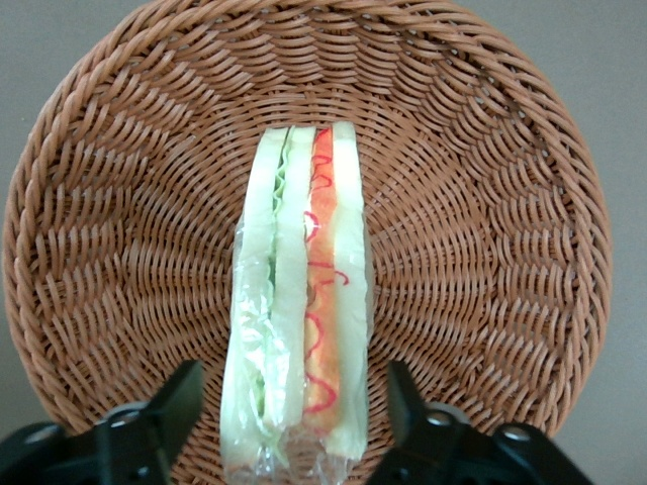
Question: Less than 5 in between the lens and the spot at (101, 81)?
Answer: No

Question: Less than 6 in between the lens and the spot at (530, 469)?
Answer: Yes

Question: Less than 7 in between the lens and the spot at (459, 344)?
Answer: No

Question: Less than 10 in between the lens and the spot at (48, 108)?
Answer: Yes

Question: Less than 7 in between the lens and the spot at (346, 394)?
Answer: Yes

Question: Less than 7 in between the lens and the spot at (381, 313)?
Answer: No

